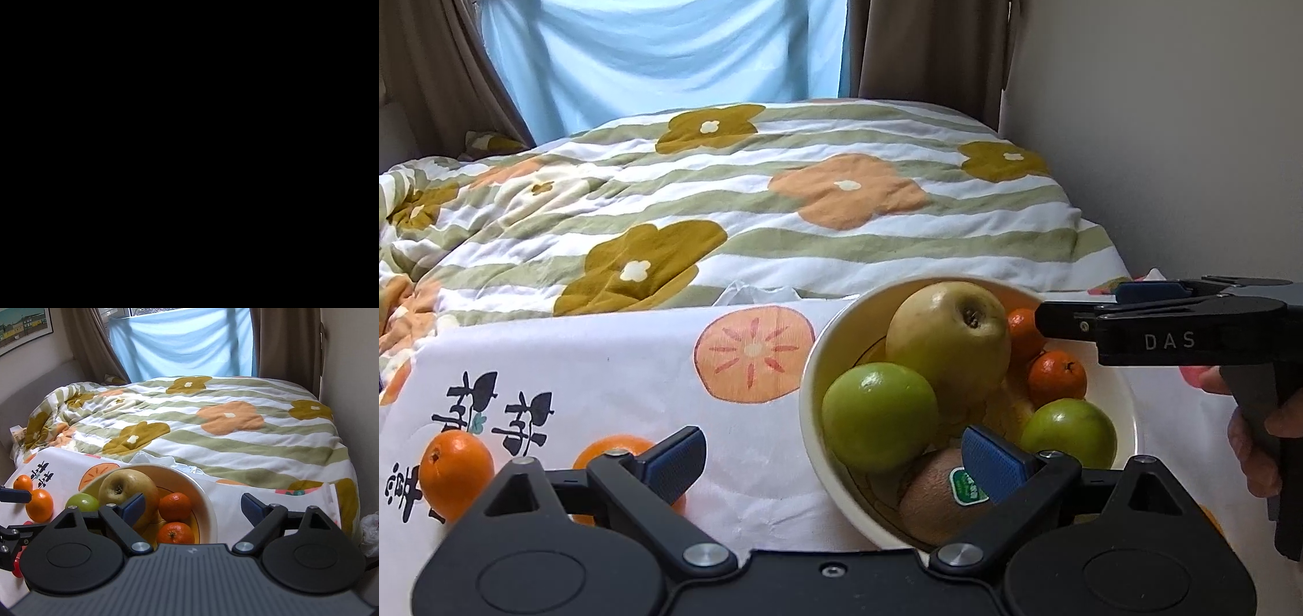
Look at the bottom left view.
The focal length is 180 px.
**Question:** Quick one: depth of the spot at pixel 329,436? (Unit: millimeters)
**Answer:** 477

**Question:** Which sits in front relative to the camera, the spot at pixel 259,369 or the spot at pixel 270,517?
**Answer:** spot at pixel 270,517

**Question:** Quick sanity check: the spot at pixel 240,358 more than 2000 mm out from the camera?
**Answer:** No

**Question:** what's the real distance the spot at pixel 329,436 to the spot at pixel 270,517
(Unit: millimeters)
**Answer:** 604

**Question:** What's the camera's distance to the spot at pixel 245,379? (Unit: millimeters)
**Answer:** 971

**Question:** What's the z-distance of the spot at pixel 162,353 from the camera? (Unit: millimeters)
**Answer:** 1365

